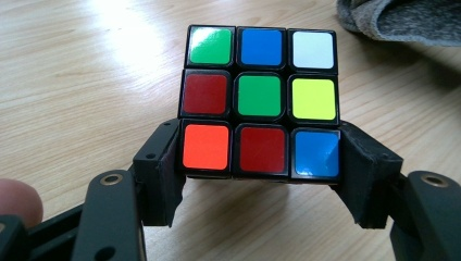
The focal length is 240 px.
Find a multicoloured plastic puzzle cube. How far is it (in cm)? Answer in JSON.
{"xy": [258, 111], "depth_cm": 8.7}
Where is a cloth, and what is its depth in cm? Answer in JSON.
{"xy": [423, 21], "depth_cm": 17.8}
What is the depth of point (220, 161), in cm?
8.3
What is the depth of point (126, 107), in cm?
16.1
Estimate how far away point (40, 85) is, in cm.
16.8
